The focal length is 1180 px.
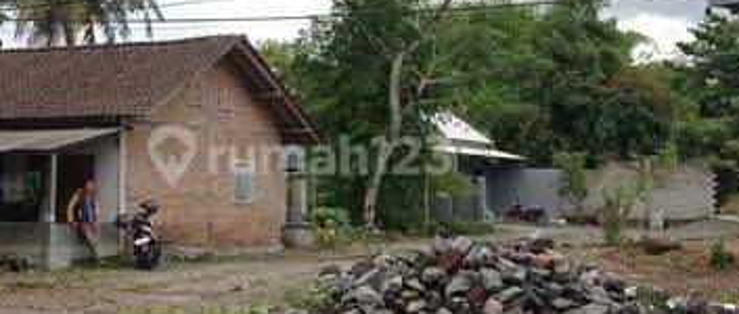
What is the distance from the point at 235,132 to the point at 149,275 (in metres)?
7.26

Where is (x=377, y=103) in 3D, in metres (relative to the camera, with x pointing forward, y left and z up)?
(34.07, -0.23, 1.54)

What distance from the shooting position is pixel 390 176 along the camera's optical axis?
34.9m

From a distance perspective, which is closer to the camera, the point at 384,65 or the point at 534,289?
the point at 534,289

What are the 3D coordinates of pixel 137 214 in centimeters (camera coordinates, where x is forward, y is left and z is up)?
(2402, 478, -118)

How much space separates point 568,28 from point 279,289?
97.6 ft

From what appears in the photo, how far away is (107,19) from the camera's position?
122ft

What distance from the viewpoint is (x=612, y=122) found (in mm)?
43096

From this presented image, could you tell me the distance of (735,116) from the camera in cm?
4167

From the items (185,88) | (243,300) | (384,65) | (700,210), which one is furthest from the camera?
(700,210)

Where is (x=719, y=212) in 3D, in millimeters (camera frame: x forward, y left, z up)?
(42280, -12264, -1950)

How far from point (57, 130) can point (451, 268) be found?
13.5 meters

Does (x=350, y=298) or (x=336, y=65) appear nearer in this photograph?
(x=350, y=298)

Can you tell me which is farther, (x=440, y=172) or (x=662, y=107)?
(x=662, y=107)

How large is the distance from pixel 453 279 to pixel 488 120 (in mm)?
32586

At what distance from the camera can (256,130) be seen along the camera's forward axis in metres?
29.2

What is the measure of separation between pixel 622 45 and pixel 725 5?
42.1 m

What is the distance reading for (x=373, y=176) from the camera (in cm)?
3376

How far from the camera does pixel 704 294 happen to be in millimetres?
16478

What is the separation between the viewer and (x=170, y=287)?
19063mm

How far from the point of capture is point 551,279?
13.5 m

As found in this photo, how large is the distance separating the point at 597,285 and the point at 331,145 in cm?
2151

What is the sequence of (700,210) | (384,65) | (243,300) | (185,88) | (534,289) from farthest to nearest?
1. (700,210)
2. (384,65)
3. (185,88)
4. (243,300)
5. (534,289)
